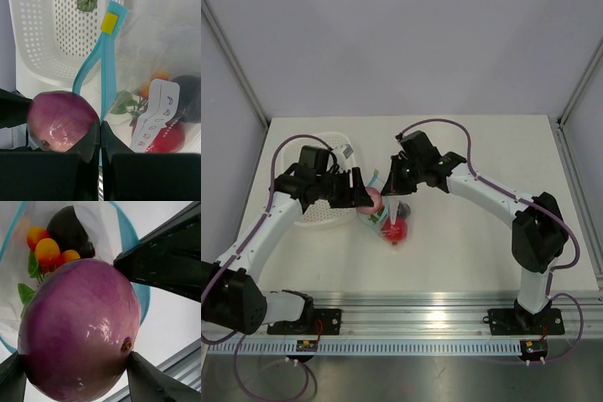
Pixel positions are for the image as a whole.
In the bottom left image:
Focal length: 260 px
Question: How wide is the pinkish-purple roundish toy food at <78, 327>, so I know how far to open the claw? Use cm. Answer in a sentence.
Answer: That'd be about 5.6 cm.

Question: How far away does the pinkish-purple roundish toy food at <78, 327> sit from the point where this was shot? Use cm. Tell me briefly.
Answer: 11.2 cm from the camera.

